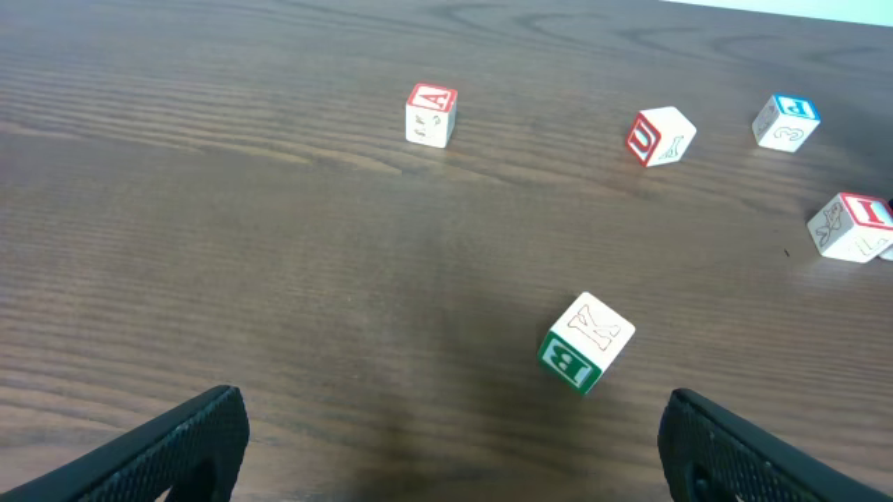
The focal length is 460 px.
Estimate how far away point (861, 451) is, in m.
0.213
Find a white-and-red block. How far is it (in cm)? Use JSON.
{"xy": [662, 133], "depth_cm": 31.0}
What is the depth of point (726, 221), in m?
0.304
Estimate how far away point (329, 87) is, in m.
0.364
